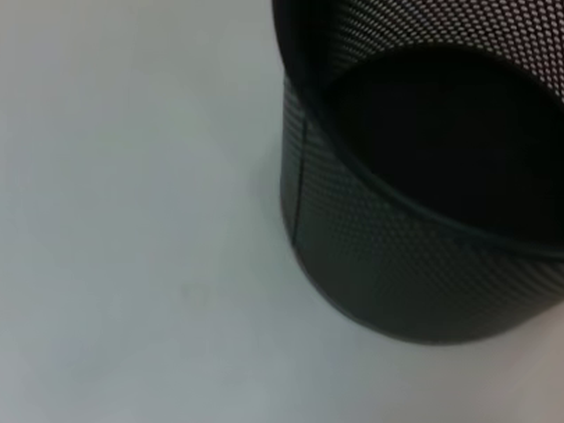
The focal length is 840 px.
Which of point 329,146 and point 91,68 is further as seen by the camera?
point 91,68

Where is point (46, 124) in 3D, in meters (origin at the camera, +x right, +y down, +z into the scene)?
(-0.063, -0.023, 0.225)

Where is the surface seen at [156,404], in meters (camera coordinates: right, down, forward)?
(-0.031, 0.047, 0.205)

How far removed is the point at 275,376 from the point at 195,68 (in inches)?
3.37

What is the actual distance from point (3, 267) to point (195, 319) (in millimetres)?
51

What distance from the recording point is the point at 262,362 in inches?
8.18

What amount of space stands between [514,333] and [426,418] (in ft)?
0.100

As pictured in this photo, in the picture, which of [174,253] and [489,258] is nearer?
[489,258]

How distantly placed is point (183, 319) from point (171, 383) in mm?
16

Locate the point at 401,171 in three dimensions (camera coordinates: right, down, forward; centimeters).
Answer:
(3.1, -1.0, 21.7)

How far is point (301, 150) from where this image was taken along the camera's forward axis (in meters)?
0.149

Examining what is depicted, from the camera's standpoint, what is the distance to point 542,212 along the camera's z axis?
0.214m

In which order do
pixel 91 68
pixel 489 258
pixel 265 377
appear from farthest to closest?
pixel 91 68 > pixel 265 377 > pixel 489 258

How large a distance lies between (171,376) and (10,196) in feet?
0.210

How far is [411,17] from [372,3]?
1.7cm

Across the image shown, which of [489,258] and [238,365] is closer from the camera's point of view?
[489,258]

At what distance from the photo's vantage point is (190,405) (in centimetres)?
20.5

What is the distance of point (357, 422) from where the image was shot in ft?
0.670

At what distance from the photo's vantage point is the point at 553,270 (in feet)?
0.406

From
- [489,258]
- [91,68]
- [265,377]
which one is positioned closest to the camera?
[489,258]

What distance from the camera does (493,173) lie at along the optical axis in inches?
8.53

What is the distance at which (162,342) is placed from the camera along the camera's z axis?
0.685 ft

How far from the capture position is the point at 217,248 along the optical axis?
216 millimetres
